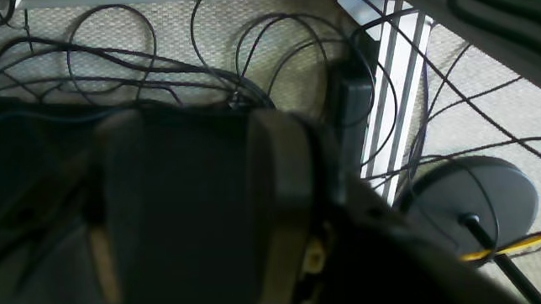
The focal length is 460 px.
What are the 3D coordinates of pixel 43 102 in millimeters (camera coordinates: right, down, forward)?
(-343, -75, 652)

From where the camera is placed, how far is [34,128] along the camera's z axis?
581 mm

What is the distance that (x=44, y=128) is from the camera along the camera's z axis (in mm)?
585

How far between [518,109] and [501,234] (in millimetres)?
237

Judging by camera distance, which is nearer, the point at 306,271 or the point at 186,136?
the point at 306,271

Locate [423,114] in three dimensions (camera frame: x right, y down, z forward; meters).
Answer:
(0.234, -0.057, 0.753)

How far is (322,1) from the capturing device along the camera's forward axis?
643 mm

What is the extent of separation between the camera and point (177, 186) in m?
0.50

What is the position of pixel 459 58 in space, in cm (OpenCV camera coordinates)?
(27.5, -13.8, 72.7)

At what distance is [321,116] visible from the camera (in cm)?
72.6

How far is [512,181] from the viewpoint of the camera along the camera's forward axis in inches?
32.52

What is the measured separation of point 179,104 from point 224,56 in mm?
99

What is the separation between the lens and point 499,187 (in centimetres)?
82.8

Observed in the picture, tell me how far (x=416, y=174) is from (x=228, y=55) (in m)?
0.38

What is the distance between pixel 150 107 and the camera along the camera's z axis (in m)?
0.68

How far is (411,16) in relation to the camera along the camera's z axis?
61.9cm

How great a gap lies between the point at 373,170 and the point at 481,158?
0.20 metres

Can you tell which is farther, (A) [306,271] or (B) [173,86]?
(B) [173,86]

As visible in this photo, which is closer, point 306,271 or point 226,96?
point 306,271

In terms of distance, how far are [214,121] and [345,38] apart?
21.6 centimetres

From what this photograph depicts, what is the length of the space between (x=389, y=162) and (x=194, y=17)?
364 millimetres
